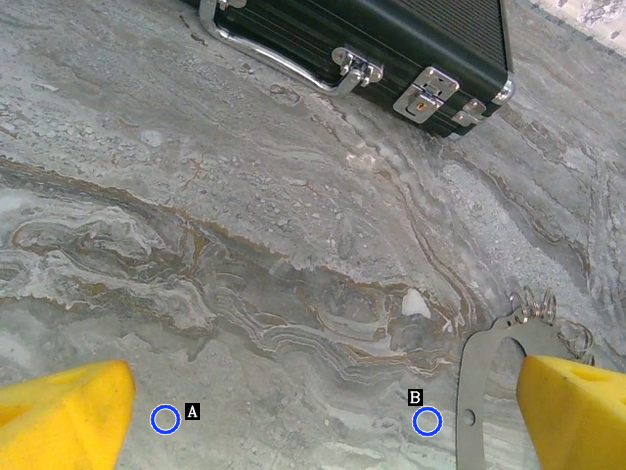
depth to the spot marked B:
0.21 m
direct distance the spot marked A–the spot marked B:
0.14 m
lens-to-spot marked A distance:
0.16 m
